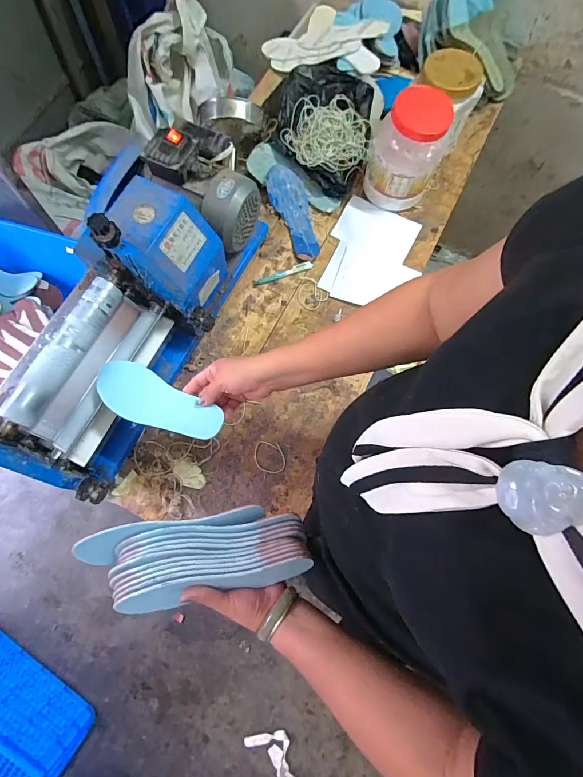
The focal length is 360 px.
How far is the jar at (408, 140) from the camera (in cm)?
77.2
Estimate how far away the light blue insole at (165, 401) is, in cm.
55.0
